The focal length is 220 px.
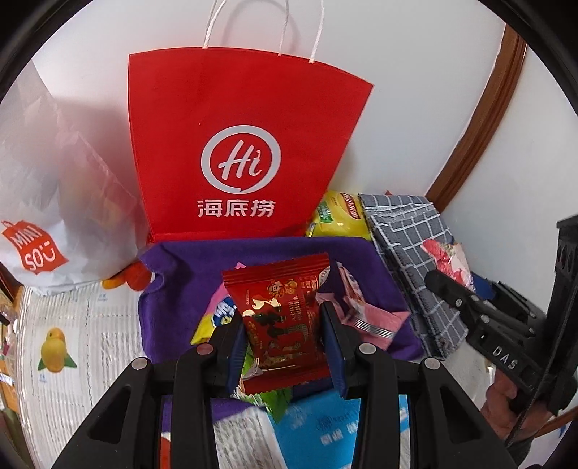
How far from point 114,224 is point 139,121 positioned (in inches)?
5.16

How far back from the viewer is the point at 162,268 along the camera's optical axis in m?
0.236

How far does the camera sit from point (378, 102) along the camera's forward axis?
0.297m

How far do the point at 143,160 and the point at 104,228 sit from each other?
0.097 meters

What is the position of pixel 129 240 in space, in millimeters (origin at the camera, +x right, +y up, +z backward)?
(-206, 13, -243)

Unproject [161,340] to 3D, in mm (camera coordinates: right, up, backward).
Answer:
(-130, -94, -193)

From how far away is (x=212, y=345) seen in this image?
76 mm

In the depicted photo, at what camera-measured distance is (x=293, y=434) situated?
0.468ft

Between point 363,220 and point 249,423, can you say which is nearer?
point 249,423

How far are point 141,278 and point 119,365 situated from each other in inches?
4.92

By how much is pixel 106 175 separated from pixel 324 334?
284mm

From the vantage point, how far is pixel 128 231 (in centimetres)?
23.8

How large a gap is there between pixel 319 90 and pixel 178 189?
0.579 ft

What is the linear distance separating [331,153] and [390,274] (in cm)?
21.3

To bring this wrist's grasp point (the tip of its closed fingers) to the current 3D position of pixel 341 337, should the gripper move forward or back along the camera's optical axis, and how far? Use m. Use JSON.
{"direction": "back", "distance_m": 0.050}

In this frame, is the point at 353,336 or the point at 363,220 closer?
the point at 353,336

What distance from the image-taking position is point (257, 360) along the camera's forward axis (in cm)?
9.5

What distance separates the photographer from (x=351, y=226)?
1.245 ft

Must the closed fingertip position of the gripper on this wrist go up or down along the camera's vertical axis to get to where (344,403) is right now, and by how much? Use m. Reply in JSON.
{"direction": "down", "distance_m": 0.111}

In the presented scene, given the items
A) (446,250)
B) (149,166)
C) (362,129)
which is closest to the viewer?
(446,250)

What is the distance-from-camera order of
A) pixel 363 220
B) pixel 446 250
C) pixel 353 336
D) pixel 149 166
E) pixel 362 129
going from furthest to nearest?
pixel 363 220 → pixel 362 129 → pixel 149 166 → pixel 446 250 → pixel 353 336

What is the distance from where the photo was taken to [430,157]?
1.441 feet

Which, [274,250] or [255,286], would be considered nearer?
[255,286]

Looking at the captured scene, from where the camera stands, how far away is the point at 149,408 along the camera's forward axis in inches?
1.83

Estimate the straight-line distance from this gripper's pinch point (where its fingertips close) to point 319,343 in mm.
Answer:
37

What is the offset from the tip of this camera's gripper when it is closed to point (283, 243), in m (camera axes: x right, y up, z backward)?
(-0.002, 0.045, -0.188)

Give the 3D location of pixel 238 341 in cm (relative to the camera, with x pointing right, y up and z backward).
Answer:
(-1.9, -3.7, -8.4)
